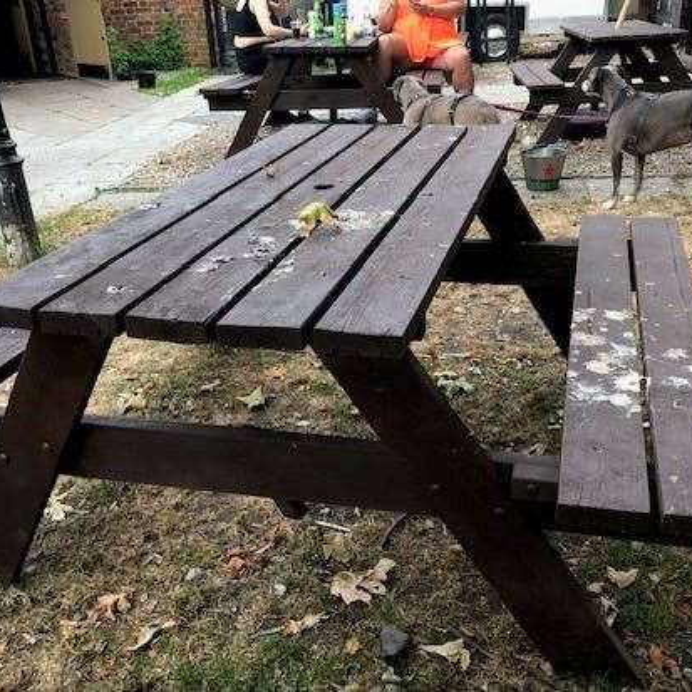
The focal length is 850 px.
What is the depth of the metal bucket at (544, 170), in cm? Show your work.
Endpoints: (544, 145), (544, 191)
True size ≈ 29.6 cm
Apparent size = 191 − 145 = 46 px
Distance from the camera = focal length × true size / apparent size = 850 × 29.6 / 46 = 547.0 cm
